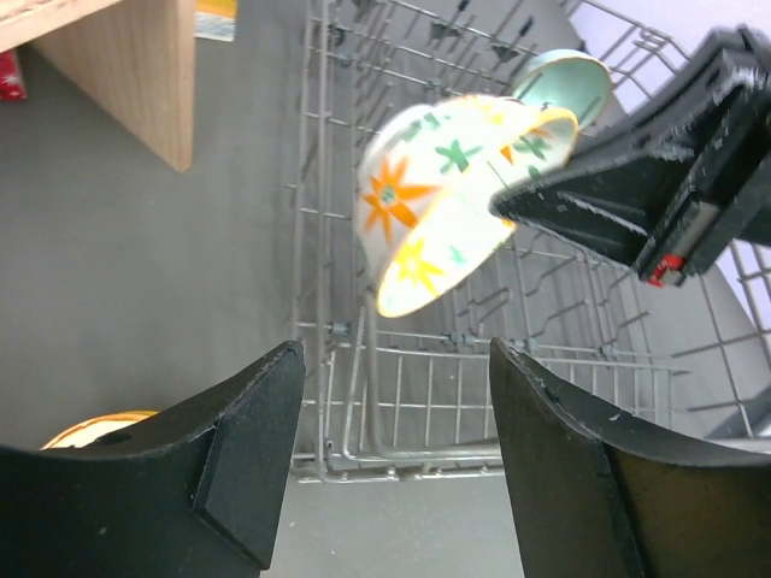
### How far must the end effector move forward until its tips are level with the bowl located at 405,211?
52 millimetres in the pointing direction.

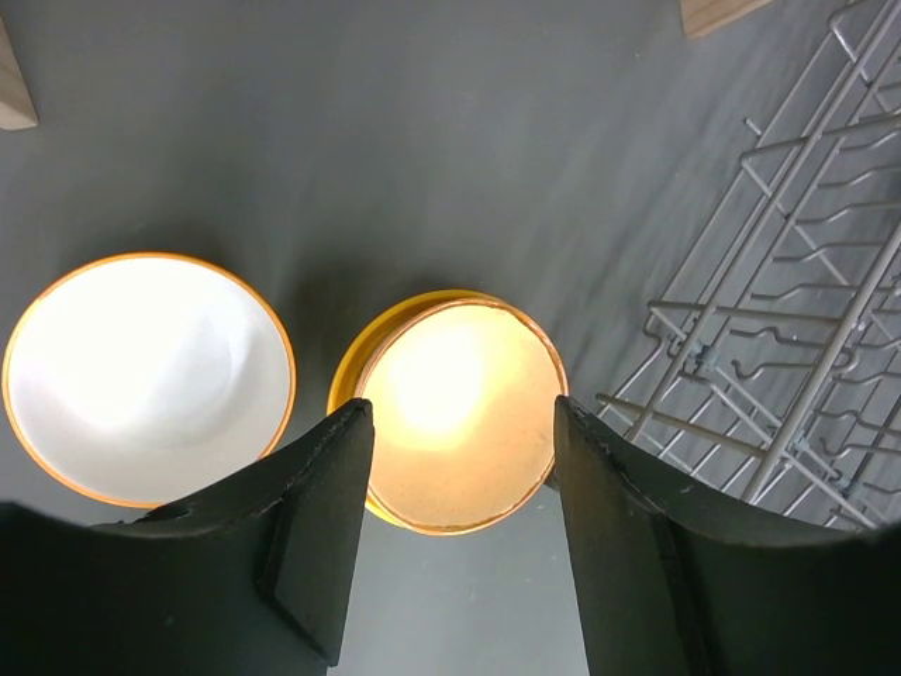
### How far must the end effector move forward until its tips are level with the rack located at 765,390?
160 millimetres in the pointing direction.

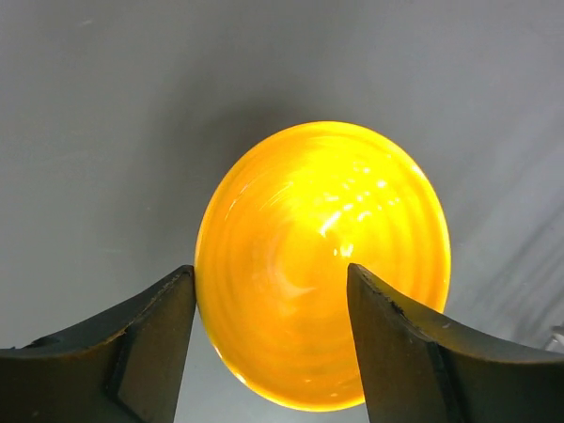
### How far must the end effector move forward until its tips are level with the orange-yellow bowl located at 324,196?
41 millimetres in the pointing direction.

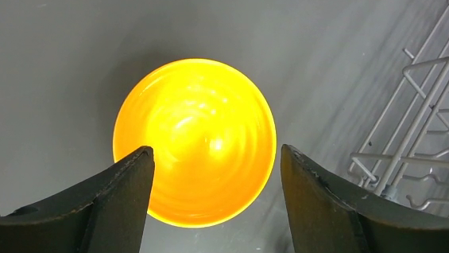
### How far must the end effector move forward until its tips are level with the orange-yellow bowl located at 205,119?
85 millimetres in the pointing direction.

